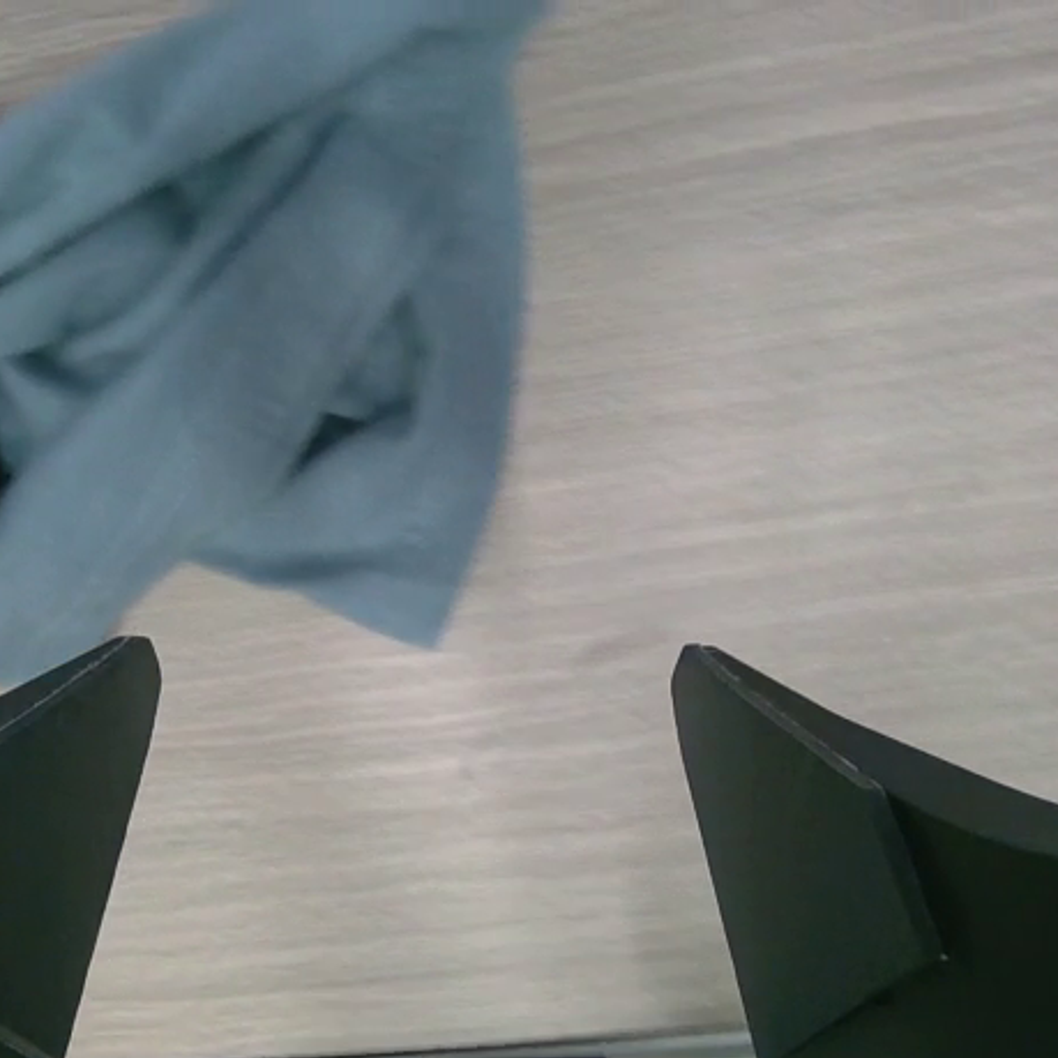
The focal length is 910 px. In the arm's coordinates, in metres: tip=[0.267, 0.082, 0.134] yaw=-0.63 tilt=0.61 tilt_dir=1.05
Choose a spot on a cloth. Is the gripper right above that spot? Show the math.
Cloth: at (86, 344)
Going straight down, the gripper lands at: (447, 505)
Gap right in the picture ≈ -0.097 m
Gap up in the picture ≈ 0.045 m
Picture right, in the arm's axes = (cos(yaw), sin(yaw)) = (cos(-0.63), sin(-0.63)) = (0.808, -0.589)
Picture up, in the arm's axes = (-sin(yaw), cos(yaw)) = (0.589, 0.808)
Move = gap right · picture right + gap up · picture up = -0.097 · (0.808, -0.589) + 0.045 · (0.589, 0.808) = (-0.052, 0.093) m
Goal = tip + move = (0.267, 0.082) + (-0.052, 0.093) = (0.215, 0.175) m
Distance to move = √((-0.052)² + 0.093²) = 0.107 m
Lined up (within 0.02 m)? 0.107 ≥ 0.02, so no
